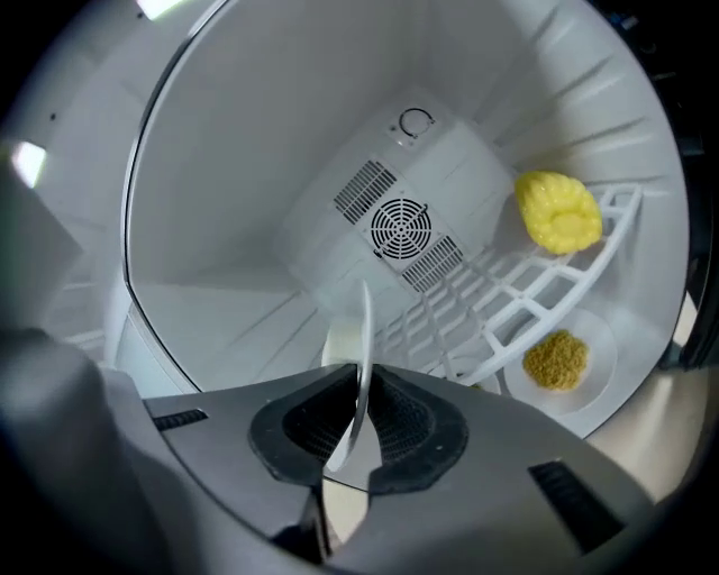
Am I right that the spot at 384,317 is closer to the camera than the spot at 463,349, or not? (Y/N)
Answer:
N.
Okay, the spot at 446,225 versus the spot at 264,326: which one's closer to the camera?
Answer:
The spot at 264,326.
Taking depth into account, what's the distance between the spot at 205,316 and the spot at 428,131? A rough figure will do.
Answer:
Approximately 336 millimetres.
Which of the two, the spot at 428,131 or the spot at 205,316, is further from the camera?
Answer:
The spot at 428,131.
How much distance lies between the spot at 446,225 and the spot at 410,148, point to point? A rough figure will do.
Answer:
Approximately 113 millimetres.
how far is it the spot at 463,349 to the spot at 264,326
A rough figure will do.
Answer:
Approximately 197 millimetres.
Camera-to-spot at 410,148 range? A rough figure will do.
Answer:
Approximately 185 millimetres.
